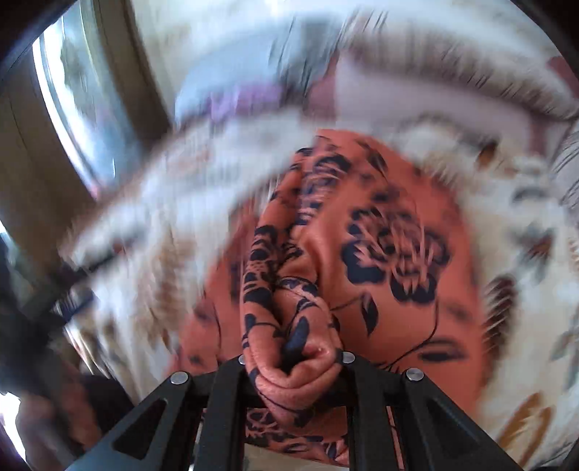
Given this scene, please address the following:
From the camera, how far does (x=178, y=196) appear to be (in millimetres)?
450

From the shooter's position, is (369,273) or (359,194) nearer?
(369,273)

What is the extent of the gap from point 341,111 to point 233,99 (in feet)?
1.127

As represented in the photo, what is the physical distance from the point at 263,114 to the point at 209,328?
1.995ft

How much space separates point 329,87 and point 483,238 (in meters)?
0.564

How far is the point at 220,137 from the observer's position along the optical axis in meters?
0.640

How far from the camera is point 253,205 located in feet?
1.230

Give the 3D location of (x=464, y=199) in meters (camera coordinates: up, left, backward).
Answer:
(0.074, -0.322, -0.316)

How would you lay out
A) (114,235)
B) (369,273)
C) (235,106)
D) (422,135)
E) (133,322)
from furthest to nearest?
(235,106)
(422,135)
(114,235)
(133,322)
(369,273)

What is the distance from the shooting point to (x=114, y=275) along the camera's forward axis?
1.008ft

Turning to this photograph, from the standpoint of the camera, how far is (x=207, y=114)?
663 mm

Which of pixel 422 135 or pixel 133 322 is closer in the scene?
pixel 133 322

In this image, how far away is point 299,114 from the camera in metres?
0.627

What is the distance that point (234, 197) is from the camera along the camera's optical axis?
0.402m

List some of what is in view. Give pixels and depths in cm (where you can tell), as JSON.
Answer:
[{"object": "grey pillow", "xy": [231, 75], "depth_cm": 64.5}, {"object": "orange flowered cloth", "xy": [391, 254]}, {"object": "bunched orange floral garment", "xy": [289, 327]}]

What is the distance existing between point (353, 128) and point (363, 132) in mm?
32

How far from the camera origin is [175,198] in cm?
44.7

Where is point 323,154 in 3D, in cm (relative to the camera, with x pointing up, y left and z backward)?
(6.8, -2.8, -17.7)
